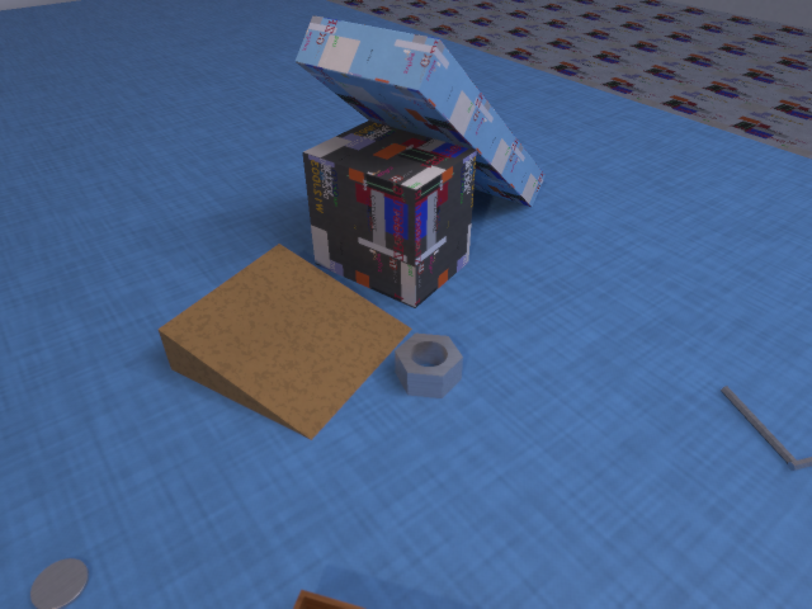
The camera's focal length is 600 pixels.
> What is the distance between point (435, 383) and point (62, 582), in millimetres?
184
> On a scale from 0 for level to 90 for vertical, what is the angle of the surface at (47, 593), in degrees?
0
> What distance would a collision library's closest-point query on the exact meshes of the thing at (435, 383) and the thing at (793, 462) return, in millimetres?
139
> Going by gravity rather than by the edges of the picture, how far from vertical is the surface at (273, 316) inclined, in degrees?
73
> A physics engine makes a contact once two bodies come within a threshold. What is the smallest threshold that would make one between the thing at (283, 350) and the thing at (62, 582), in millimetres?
100
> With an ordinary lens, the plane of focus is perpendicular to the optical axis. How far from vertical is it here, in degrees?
38
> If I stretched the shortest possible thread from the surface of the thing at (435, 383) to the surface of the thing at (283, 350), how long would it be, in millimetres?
11
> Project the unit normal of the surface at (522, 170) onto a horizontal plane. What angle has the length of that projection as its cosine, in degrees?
0
